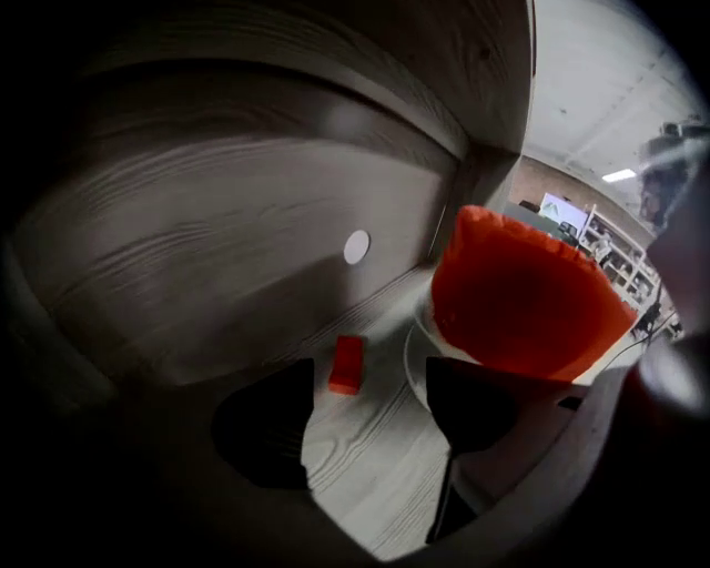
<question>From the camera's point of view, which is nearer: the spot at pixel [432, 425] or the spot at pixel [254, 170]?</question>
<answer>spot at pixel [254, 170]</answer>
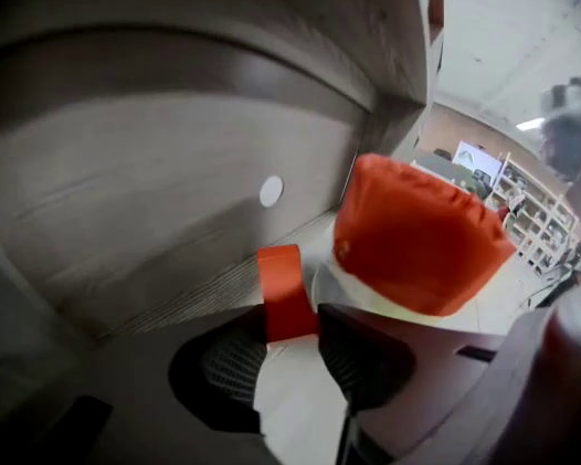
<question>From the camera's point of view, which is nearer: the spot at pixel [224, 282] or the spot at pixel [373, 114]?</question>
<answer>spot at pixel [224, 282]</answer>
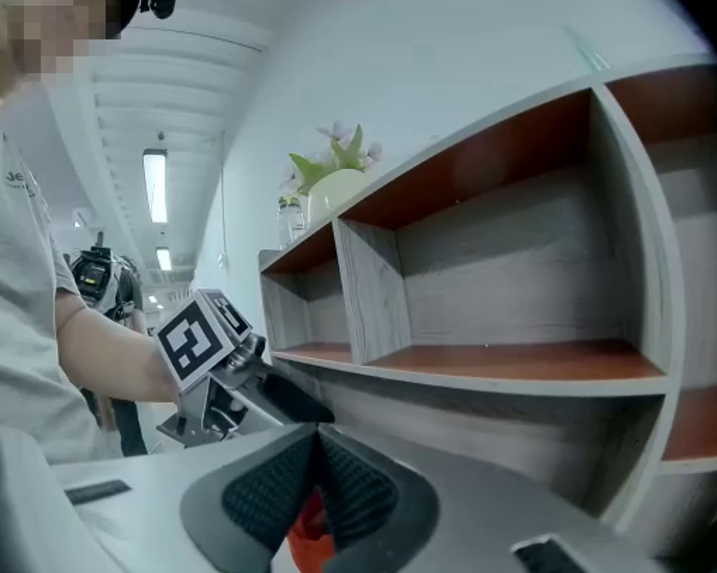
<question>From the camera's point of view, which is nearer: the spot at pixel [404, 428] or the spot at pixel [251, 428]?</question>
<answer>spot at pixel [251, 428]</answer>
